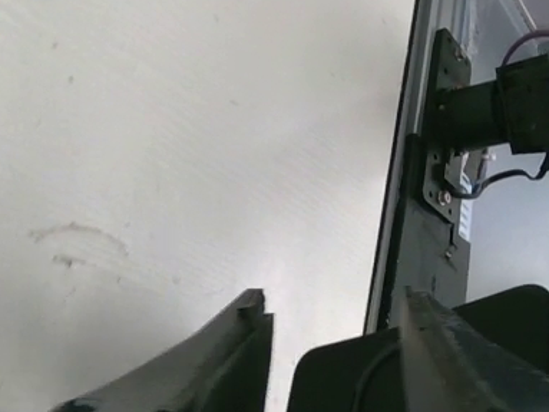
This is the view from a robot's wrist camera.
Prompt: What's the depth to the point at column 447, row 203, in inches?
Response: 20.6

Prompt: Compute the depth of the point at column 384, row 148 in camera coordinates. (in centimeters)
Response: 47.2

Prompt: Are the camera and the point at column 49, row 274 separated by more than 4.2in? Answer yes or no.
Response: Yes.

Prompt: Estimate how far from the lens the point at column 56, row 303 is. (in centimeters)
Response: 26.0

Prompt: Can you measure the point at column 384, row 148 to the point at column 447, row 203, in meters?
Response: 0.098

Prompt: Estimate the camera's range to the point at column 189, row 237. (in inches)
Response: 12.5

